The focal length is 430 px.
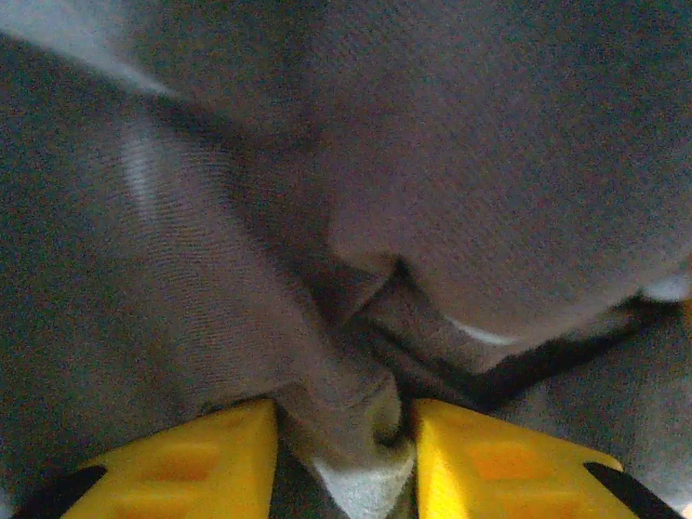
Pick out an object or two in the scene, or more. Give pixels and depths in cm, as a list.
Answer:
- pale hem [362,476]: 8.0 cm

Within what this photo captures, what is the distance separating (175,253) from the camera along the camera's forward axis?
0.068 meters

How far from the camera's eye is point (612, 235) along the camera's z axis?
6.1 cm

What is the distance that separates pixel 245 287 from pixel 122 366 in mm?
27

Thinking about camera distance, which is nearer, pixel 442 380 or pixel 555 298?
pixel 555 298

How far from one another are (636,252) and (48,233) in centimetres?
9.1

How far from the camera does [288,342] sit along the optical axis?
0.240ft

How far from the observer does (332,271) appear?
0.074 m

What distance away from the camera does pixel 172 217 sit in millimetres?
66

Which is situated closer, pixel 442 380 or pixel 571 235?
pixel 571 235

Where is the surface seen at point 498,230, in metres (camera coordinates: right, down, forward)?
(0.024, -0.004, 0.063)

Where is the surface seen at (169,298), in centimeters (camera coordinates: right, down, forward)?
(-2.9, 0.6, 7.1)

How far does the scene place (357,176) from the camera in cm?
6.7

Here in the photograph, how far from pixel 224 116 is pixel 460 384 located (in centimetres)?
7.0

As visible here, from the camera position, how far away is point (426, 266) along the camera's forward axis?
6.8 cm

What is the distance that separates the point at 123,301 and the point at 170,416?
0.076 ft

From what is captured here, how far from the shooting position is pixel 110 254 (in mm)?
70
